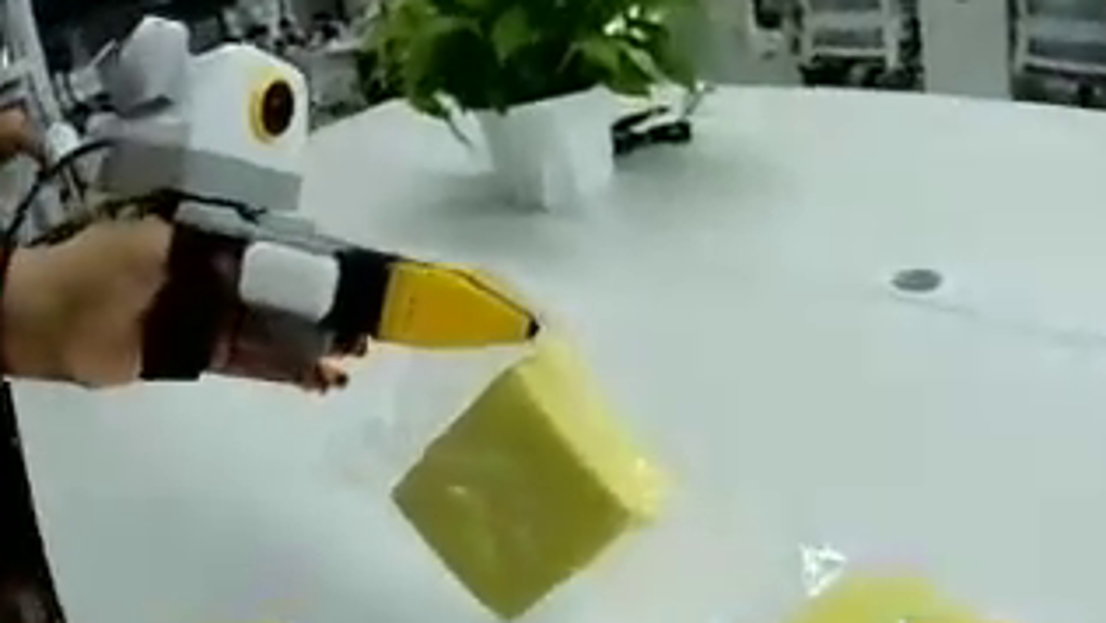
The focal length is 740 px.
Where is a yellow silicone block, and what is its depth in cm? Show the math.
Pixel: (533, 484)
Edge pixels: (469, 408), (588, 564)
Size in pixels = √((588 − 469)² + (564 − 408)²) = 196 px
True size ≈ 6.6 cm
Distance from the camera = focal length × true size / size in pixels = 740 × 6.6 / 196 = 24.9 cm
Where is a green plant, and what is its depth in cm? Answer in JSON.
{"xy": [547, 19], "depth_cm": 72.3}
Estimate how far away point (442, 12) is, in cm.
75.4
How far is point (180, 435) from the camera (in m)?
0.554
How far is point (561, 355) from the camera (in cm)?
25.7
